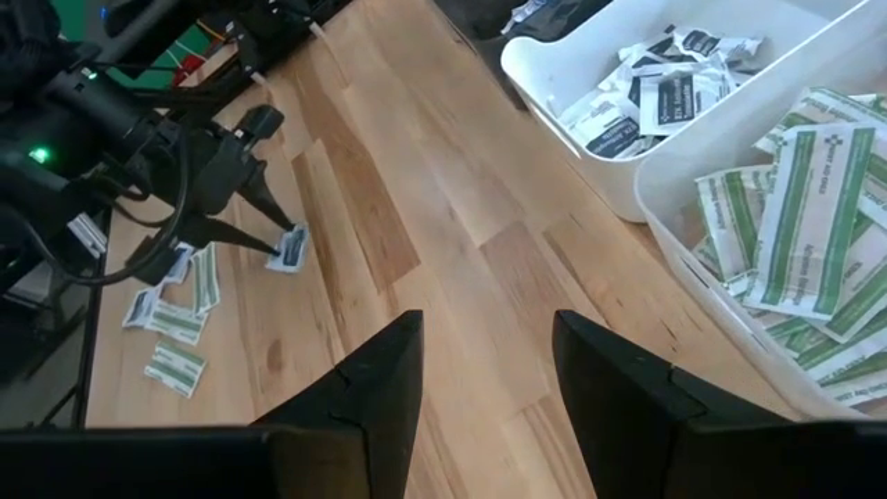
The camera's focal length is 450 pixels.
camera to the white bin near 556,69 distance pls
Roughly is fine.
32 cm
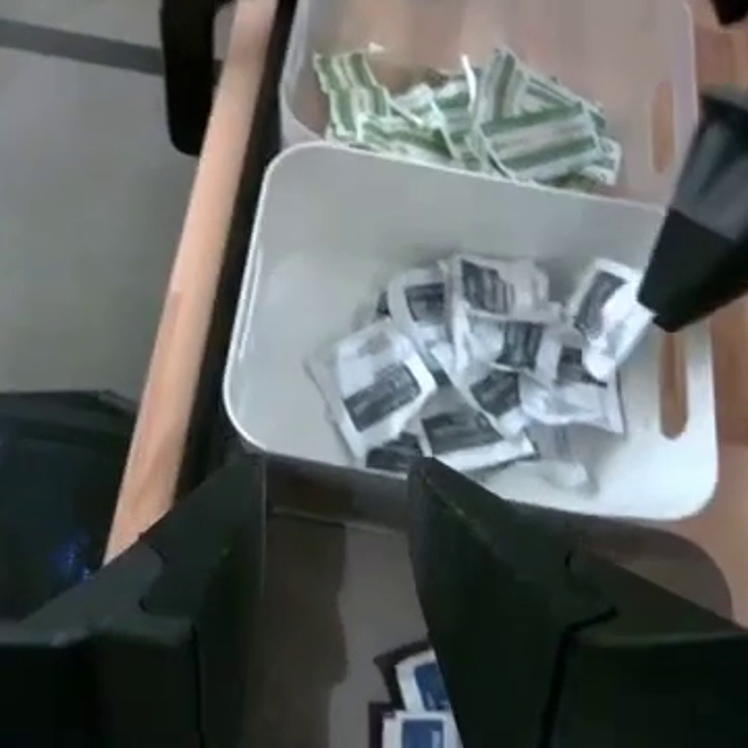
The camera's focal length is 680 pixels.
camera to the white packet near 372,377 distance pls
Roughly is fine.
32 cm
